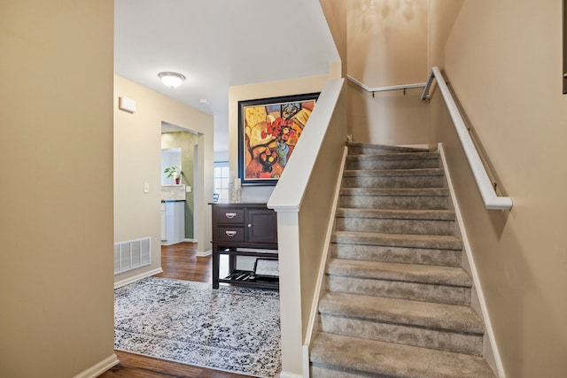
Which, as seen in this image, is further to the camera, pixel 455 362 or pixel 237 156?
pixel 237 156

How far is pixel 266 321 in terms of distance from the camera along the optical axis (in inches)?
98.8

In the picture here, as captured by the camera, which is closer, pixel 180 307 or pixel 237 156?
pixel 180 307

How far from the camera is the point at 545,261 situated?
3.51 ft

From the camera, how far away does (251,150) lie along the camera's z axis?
12.7 ft

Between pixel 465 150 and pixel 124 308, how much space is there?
3.11 meters

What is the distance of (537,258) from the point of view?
1.12 m

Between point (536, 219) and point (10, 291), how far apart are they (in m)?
2.24

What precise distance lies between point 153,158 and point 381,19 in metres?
3.78

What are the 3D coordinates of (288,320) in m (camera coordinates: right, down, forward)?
(0.03, 0.72, 1.62)

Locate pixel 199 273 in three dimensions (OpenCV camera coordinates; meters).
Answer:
(-1.14, 1.16, 4.05)

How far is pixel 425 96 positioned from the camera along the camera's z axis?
3584 mm

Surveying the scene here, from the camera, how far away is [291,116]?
3697 mm

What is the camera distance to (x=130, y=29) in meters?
2.51

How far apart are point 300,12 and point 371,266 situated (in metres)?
2.00

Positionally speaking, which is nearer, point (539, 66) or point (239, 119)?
point (539, 66)

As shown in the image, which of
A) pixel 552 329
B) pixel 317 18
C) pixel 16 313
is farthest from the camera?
pixel 317 18

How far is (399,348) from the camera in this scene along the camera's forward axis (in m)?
1.67

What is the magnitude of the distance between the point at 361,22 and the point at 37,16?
13.2 feet

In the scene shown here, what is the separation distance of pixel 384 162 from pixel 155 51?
8.41ft

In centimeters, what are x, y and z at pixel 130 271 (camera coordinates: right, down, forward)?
(-189, 102, 368)

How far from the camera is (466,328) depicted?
1.59 meters

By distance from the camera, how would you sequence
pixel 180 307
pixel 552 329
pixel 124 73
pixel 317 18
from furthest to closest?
pixel 124 73 > pixel 180 307 > pixel 317 18 > pixel 552 329
